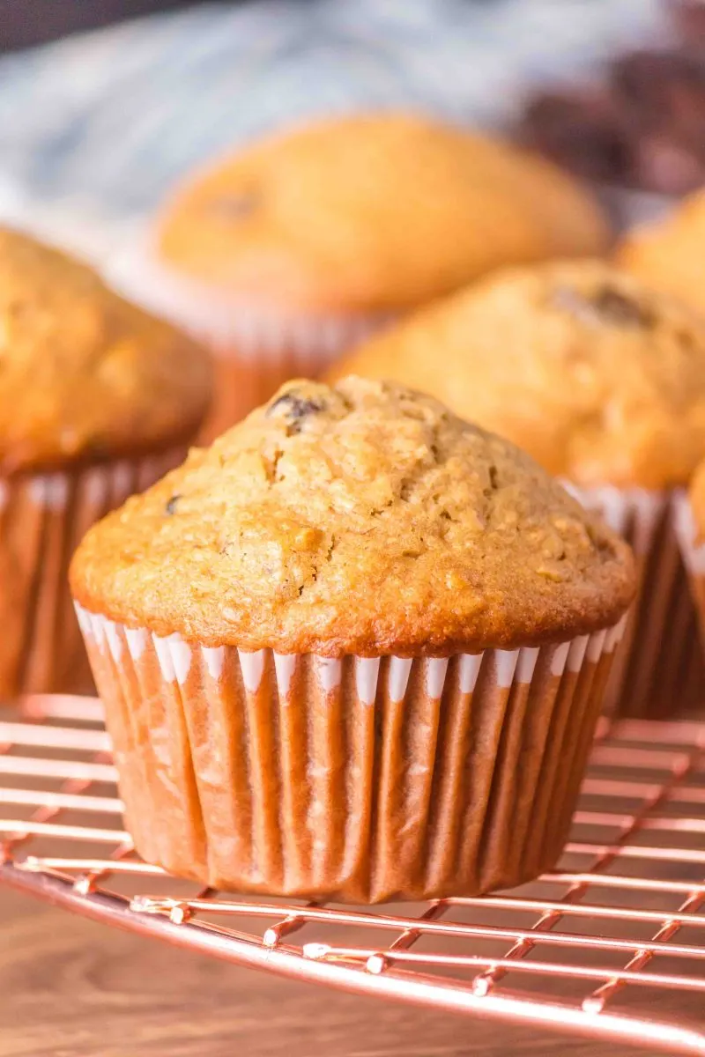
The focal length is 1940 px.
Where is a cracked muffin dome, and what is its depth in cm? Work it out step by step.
Location: (354, 538)
Opposite edges: (88, 534), (629, 550)
Size in pixels = sqrt((629 - 88)^2 + (550 - 534)^2) = 541 px
True size ≈ 6.8 cm
Depth = focal length * true size / size in pixels = 1940 * 6.8 / 541 = 24.4 cm
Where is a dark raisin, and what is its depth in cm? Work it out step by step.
Location: (603, 307)
Opposite edges: (552, 298), (652, 317)
Size in pixels = sqrt((652 - 552)^2 + (317 - 298)^2) = 102 px
True size ≈ 1.7 cm
Depth = focal length * true size / size in pixels = 1940 * 1.7 / 102 = 32.3 cm
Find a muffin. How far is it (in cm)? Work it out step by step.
Location: (350, 649)
Opposite edges: (96, 670), (620, 628)
Size in pixels = sqrt((620 - 96)^2 + (670 - 628)^2) = 526 px
True size ≈ 6.6 cm
Depth = focal length * true size / size in pixels = 1940 * 6.6 / 526 = 24.3 cm
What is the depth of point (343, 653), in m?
0.232
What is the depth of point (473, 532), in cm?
24.2
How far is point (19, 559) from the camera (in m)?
0.318
